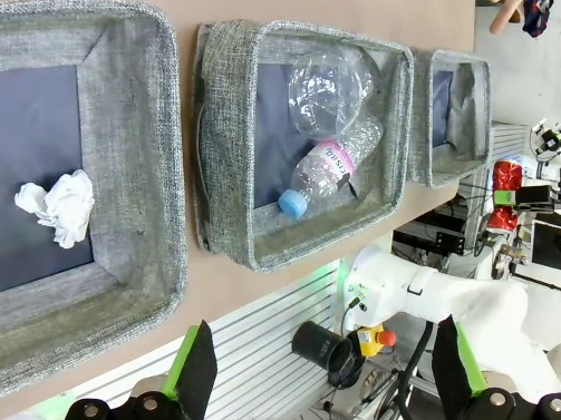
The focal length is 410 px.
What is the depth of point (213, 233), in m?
0.37
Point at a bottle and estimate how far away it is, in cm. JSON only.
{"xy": [328, 165], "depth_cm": 45.1}
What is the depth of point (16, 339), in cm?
23.8
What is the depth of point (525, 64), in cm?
275.1
